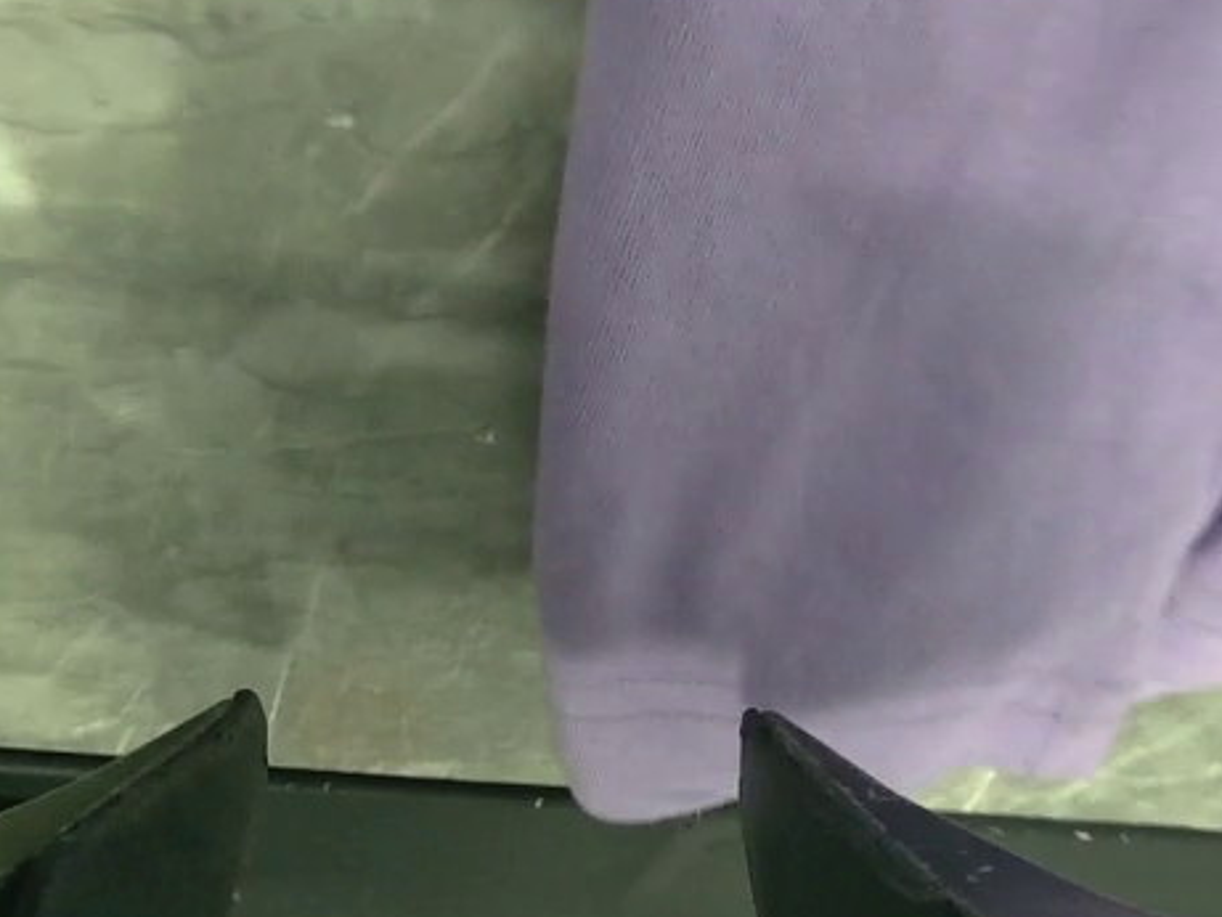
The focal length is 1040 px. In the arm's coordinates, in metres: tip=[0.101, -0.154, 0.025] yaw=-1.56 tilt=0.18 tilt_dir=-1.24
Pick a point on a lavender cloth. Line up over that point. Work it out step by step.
Lavender cloth: pixel (971, 382)
Spot straight below the gripper: (481, 622)
Gap right in the picture ~ 0.064 m
Gap up in the picture ~ 0.043 m
Picture right, in the arm's axes = (cos(yaw), sin(yaw)) = (cos(-1.56), sin(-1.56)) = (0.011, -1.000)
Picture up, in the arm's axes = (-sin(yaw), cos(yaw)) = (1.000, 0.011)
Move = gap right * picture right + gap up * picture up = 0.064 * (0.011, -1.000) + 0.043 * (1.000, 0.011) = (0.044, -0.064) m
Goal = tip + move = (0.101, -0.154) + (0.044, -0.064) = (0.145, -0.218) m
Length of the move = sqrt(0.044**2 + (-0.064)**2) = 0.078 m
Lined up to begin with (within 0.02 m)? 0.078 >= 0.02, so no
